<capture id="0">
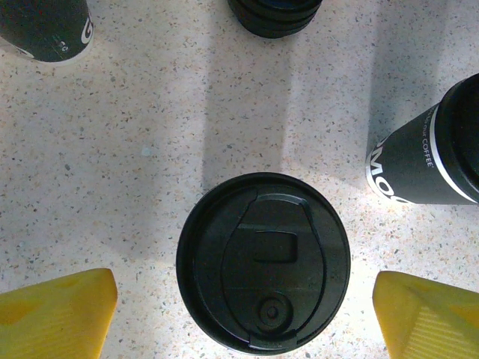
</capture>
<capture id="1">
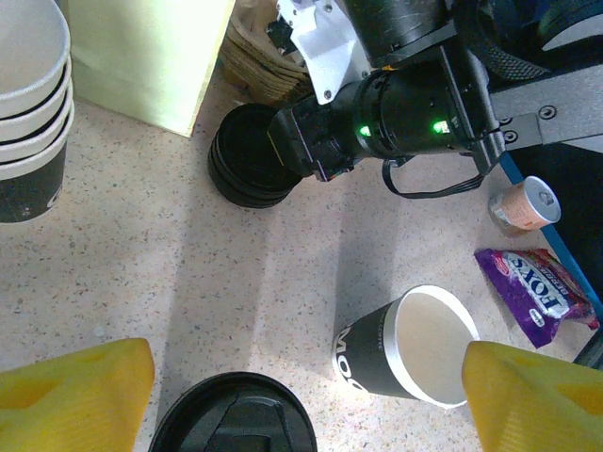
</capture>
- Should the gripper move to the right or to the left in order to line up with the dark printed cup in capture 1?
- right
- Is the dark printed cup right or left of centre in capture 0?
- left
